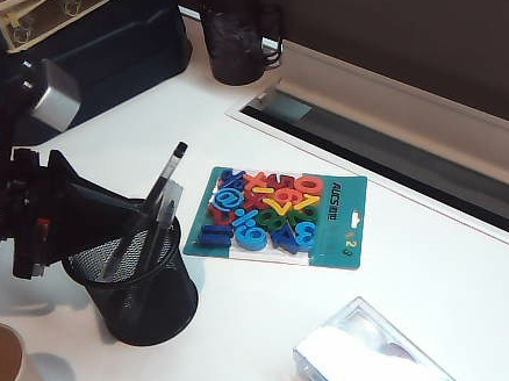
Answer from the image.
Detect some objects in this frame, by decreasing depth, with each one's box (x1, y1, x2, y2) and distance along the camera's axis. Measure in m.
1. pack of magnetic numbers: [184, 167, 367, 268]; 0.544 m
2. black mesh pen holder: [63, 218, 198, 346]; 0.422 m

